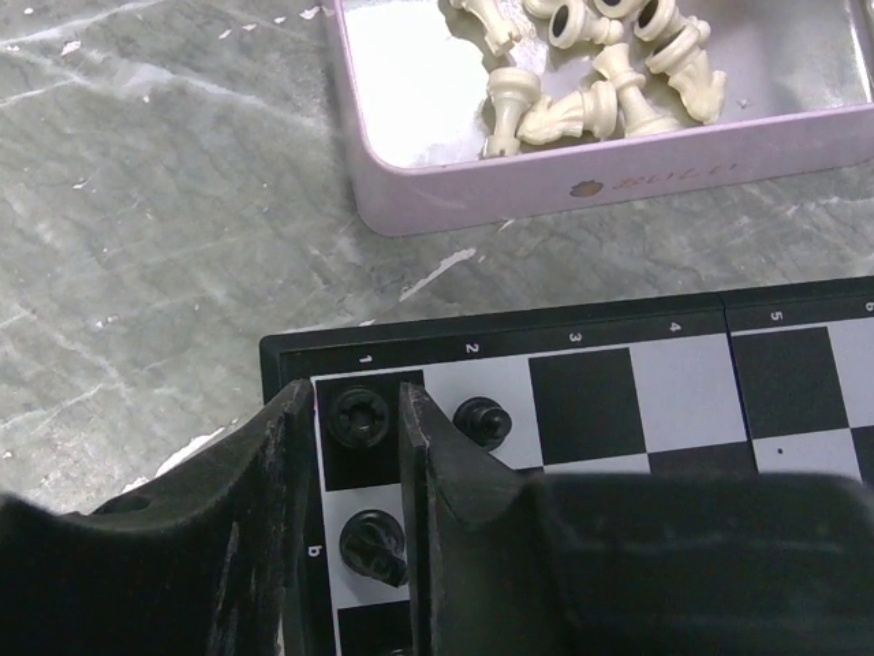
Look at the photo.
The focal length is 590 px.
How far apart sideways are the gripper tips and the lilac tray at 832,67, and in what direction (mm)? right by 168
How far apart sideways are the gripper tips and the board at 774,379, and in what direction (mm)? right by 127
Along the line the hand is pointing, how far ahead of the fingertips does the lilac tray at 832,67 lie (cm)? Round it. 12
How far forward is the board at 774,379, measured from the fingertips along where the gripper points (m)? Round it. 0.02
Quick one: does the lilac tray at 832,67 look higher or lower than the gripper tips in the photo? higher
